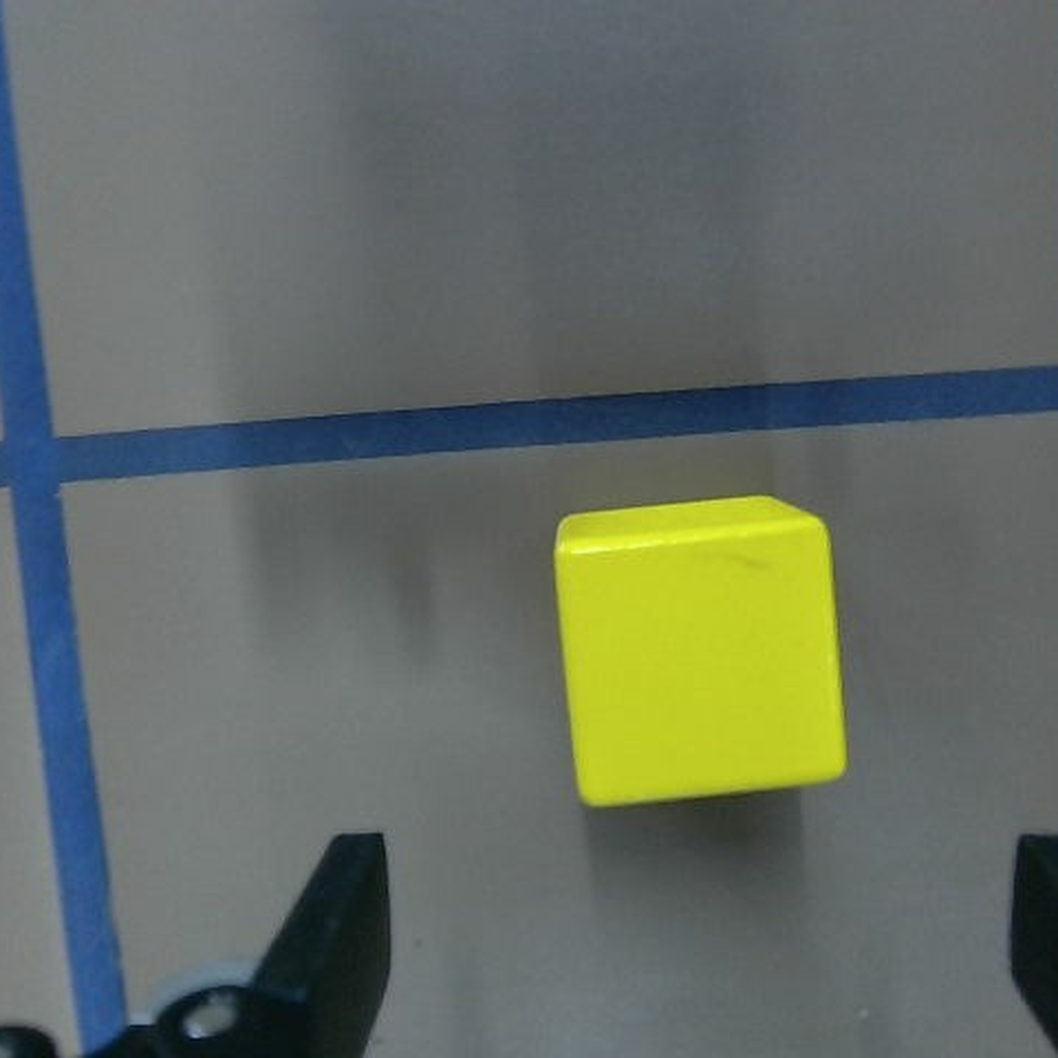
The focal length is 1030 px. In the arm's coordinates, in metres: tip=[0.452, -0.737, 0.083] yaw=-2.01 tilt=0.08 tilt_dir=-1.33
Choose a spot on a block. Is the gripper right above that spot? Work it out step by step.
Block: at (699, 627)
Where the gripper would land: (663, 715)
Error right in the image ≈ 0.007 m
Error up in the image ≈ 0.016 m
Image right, in the arm's axes = (cos(yaw), sin(yaw)) = (cos(-2.01), sin(-2.01)) = (-0.425, -0.905)
Image up, in the arm's axes = (-sin(yaw), cos(yaw)) = (0.905, -0.425)
Move = error right * image right + error up * image up = 0.007 * (-0.425, -0.905) + 0.016 * (0.905, -0.425) = (0.012, -0.013) m
New position = tip + move = (0.452, -0.737) + (0.012, -0.013) = (0.464, -0.750) m
Length of the move = sqrt(0.012^2 + (-0.013)^2) = 0.018 m
Lined up (within 0.02 m)? 0.018 < 0.02, so yes
